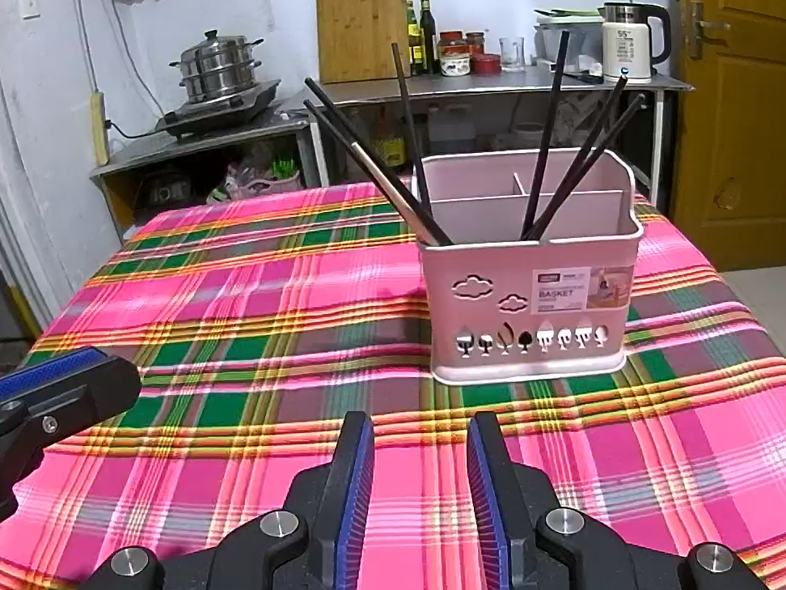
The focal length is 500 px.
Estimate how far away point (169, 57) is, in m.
1.571
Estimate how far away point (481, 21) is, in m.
1.532
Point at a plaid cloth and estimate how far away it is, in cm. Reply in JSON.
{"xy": [281, 313], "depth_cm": 46.3}
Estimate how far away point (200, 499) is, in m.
0.291
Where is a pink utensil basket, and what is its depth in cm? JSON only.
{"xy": [515, 310], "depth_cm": 32.8}
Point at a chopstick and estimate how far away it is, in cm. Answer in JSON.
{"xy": [529, 218], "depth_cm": 31.0}
